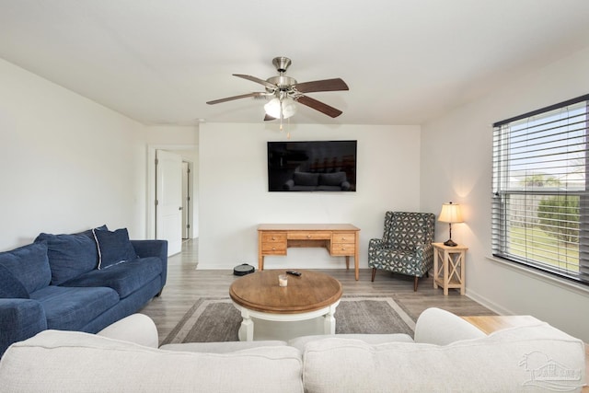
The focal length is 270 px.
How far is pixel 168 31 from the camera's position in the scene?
1.85 meters

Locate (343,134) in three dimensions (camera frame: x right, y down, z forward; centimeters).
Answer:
(82, -102, 443)

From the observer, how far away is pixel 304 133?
438cm

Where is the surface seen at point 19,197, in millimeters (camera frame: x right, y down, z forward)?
(-2526, 8, 2453)

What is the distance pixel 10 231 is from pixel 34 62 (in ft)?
4.94

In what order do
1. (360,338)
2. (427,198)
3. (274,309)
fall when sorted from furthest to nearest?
(427,198)
(274,309)
(360,338)

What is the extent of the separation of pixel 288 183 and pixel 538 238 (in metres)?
3.04

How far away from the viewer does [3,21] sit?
176 centimetres

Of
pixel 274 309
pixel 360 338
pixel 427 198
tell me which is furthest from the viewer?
pixel 427 198

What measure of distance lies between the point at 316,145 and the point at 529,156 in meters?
2.57

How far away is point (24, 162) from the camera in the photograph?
8.17ft

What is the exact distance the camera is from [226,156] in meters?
4.36

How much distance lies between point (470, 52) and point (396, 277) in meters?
2.96

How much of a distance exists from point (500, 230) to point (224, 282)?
338 cm

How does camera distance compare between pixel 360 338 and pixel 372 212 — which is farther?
pixel 372 212

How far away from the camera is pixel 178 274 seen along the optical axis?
13.2ft

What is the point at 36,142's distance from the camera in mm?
2602

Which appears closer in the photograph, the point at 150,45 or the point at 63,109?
the point at 150,45

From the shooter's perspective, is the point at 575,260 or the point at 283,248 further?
the point at 283,248

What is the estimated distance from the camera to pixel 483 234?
3.01m

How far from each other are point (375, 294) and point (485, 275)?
121cm

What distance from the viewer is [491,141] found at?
113 inches

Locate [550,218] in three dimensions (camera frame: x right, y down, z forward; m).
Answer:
(2.20, 0.19, 2.29)
